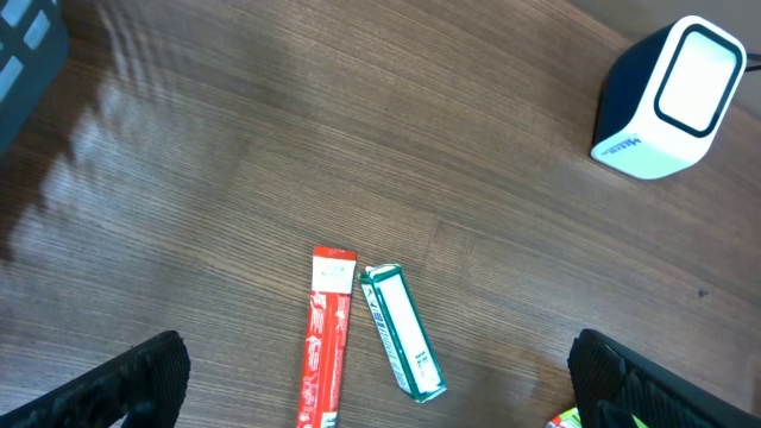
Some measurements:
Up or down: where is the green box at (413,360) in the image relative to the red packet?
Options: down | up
down
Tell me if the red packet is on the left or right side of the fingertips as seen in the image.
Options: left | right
left
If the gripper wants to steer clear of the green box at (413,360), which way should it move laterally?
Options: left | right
left
